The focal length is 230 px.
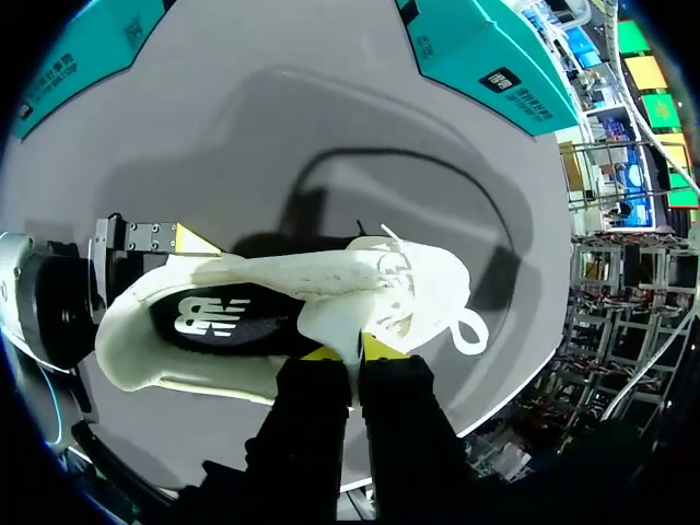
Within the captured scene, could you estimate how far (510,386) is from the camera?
0.367 meters

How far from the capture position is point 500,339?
323 mm

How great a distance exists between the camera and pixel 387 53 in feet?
0.749

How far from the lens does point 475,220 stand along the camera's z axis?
28.2 centimetres

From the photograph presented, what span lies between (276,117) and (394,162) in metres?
0.131

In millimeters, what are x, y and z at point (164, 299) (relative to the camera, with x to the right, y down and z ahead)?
(-134, 34, 120)

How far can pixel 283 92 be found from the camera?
186 mm

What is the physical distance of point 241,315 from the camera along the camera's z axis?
14.5 cm

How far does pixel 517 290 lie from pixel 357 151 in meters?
0.355

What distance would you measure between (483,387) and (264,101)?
528 mm

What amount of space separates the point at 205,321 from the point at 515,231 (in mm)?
434

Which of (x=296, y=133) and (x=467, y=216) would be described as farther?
(x=467, y=216)

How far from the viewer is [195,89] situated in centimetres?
14.9

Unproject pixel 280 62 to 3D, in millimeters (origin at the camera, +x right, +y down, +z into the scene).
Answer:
(-81, -206, 181)

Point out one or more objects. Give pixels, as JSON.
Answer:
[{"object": "tongue", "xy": [333, 319]}]

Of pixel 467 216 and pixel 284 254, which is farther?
pixel 467 216

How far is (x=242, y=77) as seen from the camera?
0.549 ft

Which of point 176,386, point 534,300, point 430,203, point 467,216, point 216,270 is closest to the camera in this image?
point 176,386
